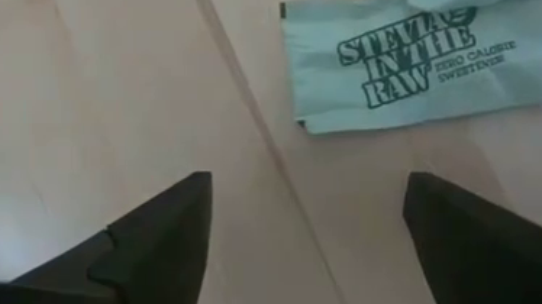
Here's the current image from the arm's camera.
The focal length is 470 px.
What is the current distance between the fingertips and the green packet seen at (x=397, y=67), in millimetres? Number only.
34
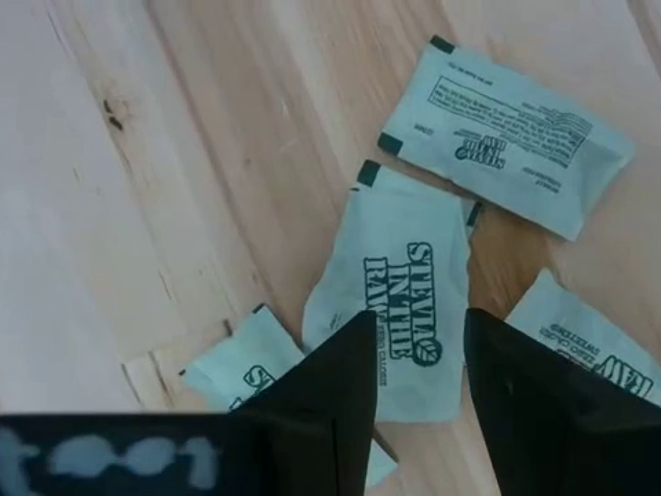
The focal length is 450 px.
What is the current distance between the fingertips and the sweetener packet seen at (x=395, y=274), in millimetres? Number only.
16
